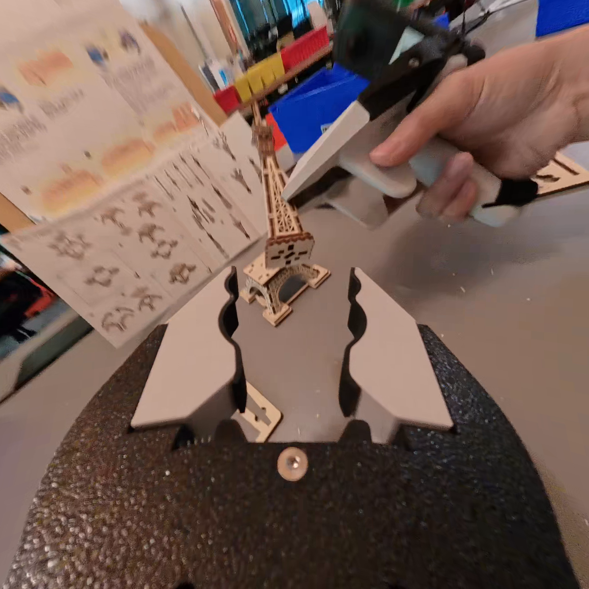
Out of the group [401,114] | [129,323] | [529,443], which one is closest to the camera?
[529,443]

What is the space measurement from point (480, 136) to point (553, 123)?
3.5cm

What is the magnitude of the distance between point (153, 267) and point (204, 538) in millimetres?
369

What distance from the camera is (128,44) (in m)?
0.357

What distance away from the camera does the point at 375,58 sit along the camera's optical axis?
0.645ft

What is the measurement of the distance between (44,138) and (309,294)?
405mm

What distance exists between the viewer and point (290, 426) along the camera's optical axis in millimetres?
182

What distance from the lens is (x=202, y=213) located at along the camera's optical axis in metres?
0.366

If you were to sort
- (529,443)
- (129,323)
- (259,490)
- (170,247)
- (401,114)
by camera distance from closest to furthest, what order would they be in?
(259,490), (529,443), (401,114), (129,323), (170,247)

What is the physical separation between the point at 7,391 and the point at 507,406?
648 millimetres

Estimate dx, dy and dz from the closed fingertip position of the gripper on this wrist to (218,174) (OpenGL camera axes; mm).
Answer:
(-117, 170, -227)

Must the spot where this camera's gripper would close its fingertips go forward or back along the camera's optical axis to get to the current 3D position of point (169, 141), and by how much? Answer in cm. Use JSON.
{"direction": "forward", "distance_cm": 22.6}

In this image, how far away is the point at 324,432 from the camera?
17.0cm

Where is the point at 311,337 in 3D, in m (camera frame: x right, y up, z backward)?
(0.015, -0.040, -0.227)

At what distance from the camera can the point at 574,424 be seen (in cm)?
12.4

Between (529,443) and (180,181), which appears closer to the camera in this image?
(529,443)

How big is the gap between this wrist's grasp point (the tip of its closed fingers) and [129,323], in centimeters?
28.3

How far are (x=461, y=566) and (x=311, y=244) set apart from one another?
4.91 inches

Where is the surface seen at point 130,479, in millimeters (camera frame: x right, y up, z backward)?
(-34, -38, -51)

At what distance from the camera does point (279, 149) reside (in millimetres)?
672

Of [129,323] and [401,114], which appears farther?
[129,323]

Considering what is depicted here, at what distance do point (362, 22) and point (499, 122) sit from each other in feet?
0.415

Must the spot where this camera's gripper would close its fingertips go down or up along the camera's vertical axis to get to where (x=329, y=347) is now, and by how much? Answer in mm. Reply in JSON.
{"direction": "down", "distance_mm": 60}

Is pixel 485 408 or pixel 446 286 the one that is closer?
pixel 485 408

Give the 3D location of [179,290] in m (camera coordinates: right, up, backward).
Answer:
(-0.170, 0.005, -0.366)

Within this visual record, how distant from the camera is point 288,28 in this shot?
371.7 cm

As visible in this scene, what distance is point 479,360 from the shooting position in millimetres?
160
